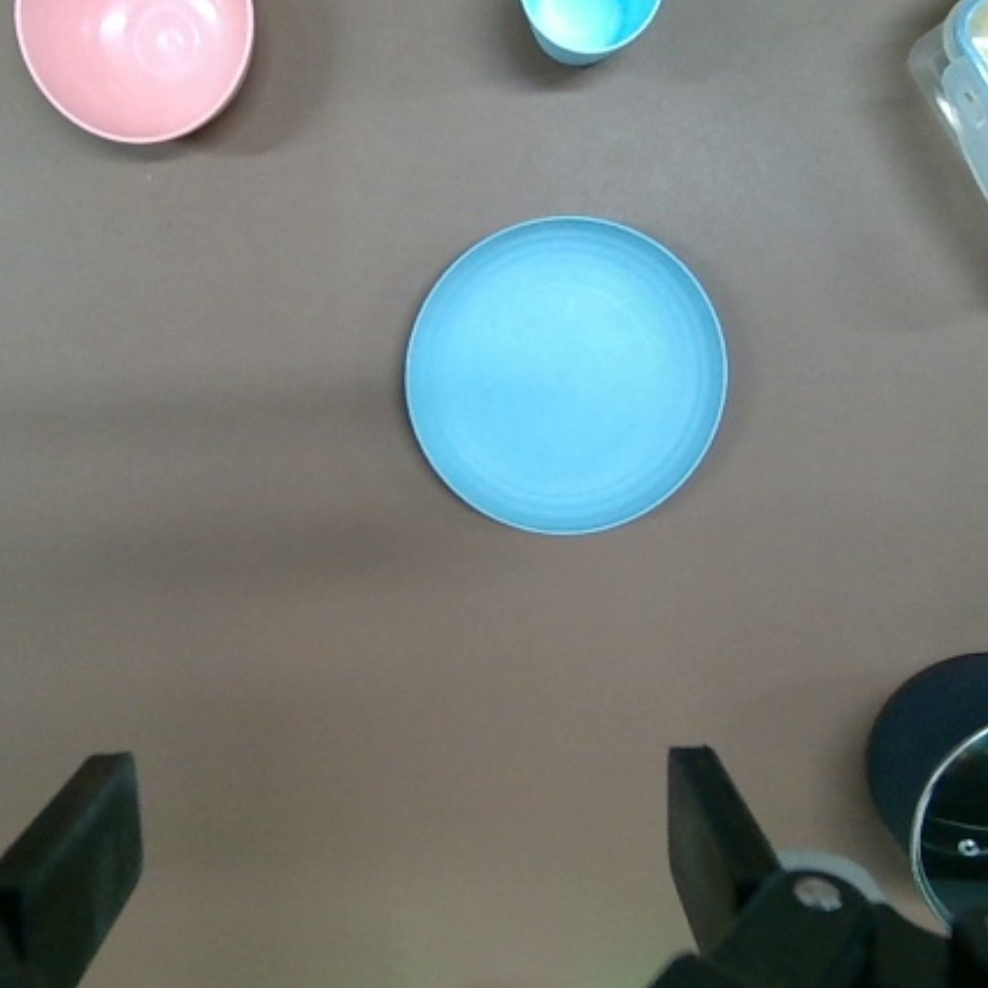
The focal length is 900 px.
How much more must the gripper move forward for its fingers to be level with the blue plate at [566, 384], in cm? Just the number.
42.6
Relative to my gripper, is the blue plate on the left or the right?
right
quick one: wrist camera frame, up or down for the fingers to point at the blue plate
up
